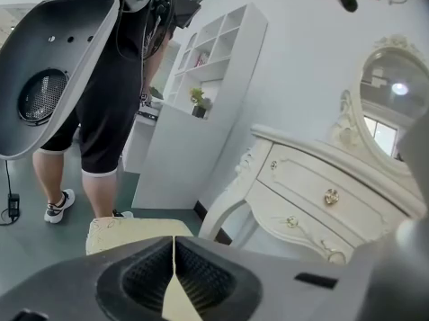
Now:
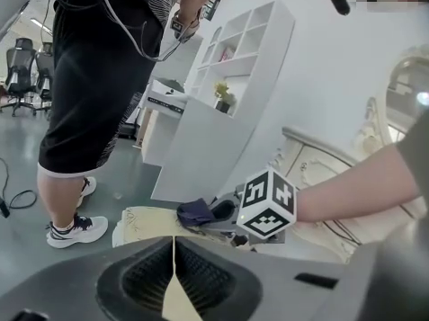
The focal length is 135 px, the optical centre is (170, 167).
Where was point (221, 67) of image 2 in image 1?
[196, 73]
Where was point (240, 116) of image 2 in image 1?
[215, 119]
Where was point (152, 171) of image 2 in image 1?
[132, 178]
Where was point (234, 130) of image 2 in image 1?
[210, 134]
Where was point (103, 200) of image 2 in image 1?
[83, 212]
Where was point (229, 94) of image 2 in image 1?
[205, 99]
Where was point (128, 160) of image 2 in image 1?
hidden
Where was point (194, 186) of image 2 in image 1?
[175, 192]
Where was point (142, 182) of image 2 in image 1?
[123, 191]
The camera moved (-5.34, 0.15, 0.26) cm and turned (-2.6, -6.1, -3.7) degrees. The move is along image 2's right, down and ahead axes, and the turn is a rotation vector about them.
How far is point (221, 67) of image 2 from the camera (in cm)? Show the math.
In image 1: (196, 73)
Lens distortion: too large to triangulate
Estimated depth ≈ 117.4 cm
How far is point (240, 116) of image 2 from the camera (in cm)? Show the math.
In image 1: (215, 119)
Lens distortion: too large to triangulate
Estimated depth ≈ 86.3 cm
